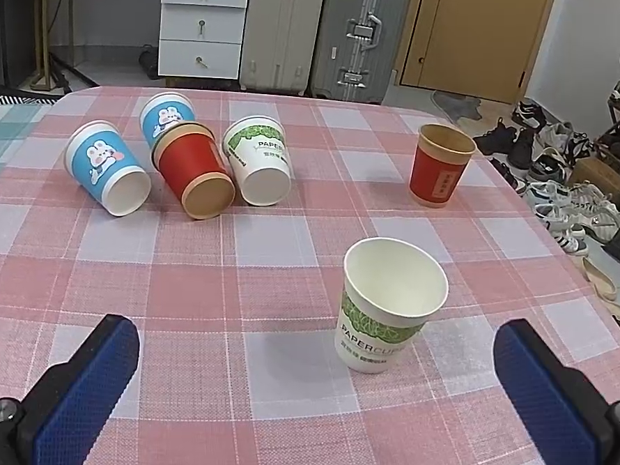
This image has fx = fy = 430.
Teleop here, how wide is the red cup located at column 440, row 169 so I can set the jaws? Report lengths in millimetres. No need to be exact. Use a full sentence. In reality, the red cup located at column 440, row 169 is 64 mm wide.
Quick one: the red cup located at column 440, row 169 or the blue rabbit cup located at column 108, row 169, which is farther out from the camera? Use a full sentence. Of the two, the blue rabbit cup located at column 108, row 169 and the red cup located at column 440, row 169, the farther is the red cup.
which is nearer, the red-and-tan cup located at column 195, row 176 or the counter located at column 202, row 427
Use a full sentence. Of the red-and-tan cup located at column 195, row 176 and the counter, the one in front from the camera's view is the counter.
